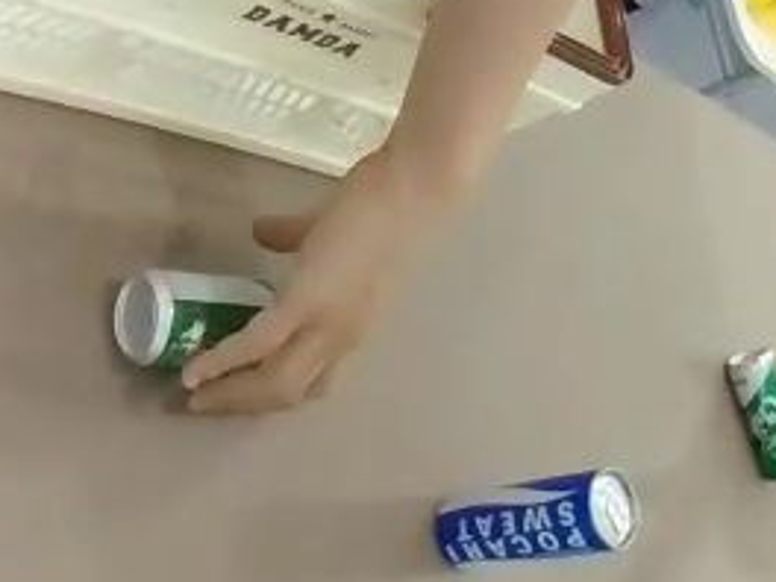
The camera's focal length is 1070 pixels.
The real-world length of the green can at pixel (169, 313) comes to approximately 7.4 centimeters.
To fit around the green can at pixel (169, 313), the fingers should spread 4.5 centimeters.
